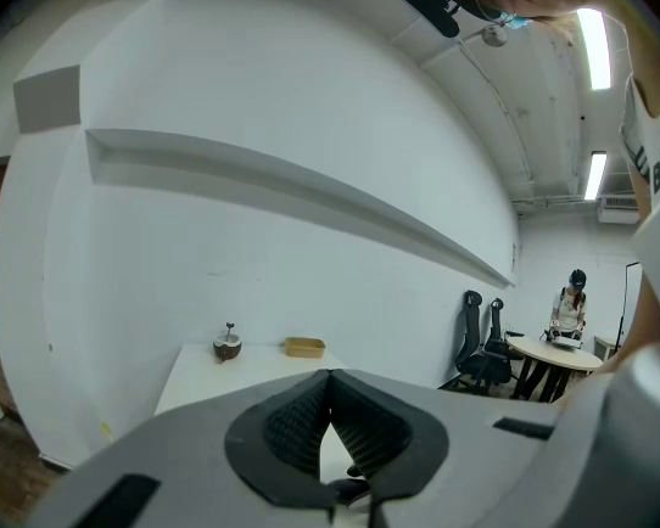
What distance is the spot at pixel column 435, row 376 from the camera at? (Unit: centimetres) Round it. Maybe 153 cm.
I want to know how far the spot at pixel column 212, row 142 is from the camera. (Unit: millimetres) It's about 513 mm away.
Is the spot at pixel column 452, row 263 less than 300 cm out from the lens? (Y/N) Y.
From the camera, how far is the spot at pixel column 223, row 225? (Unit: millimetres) I'd say 666 mm.
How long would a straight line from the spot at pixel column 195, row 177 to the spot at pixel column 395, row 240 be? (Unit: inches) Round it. Roughly 43 in.
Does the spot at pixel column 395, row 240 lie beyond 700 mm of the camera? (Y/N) Y.
